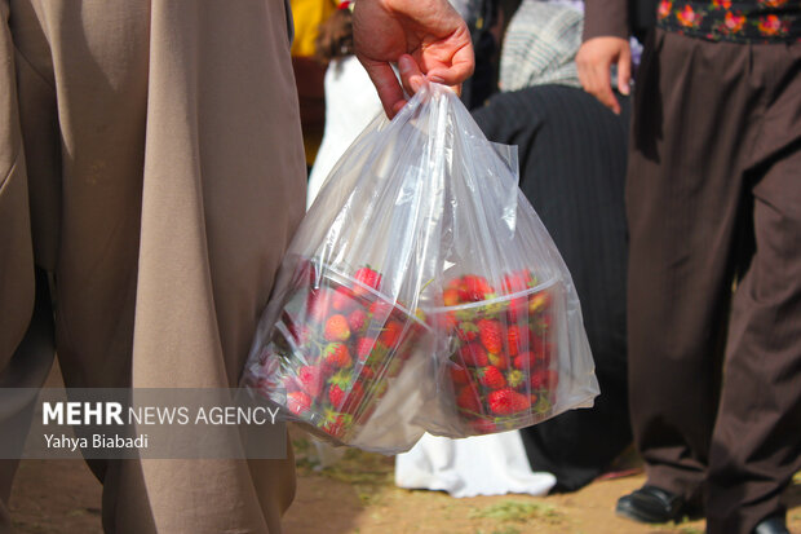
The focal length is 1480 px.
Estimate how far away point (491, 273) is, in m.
1.294
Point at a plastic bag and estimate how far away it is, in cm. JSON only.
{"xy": [403, 286], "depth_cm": 126.8}
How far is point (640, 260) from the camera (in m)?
1.888
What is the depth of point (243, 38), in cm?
123.8
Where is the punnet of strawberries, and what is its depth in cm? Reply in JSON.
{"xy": [335, 348], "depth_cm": 124.9}
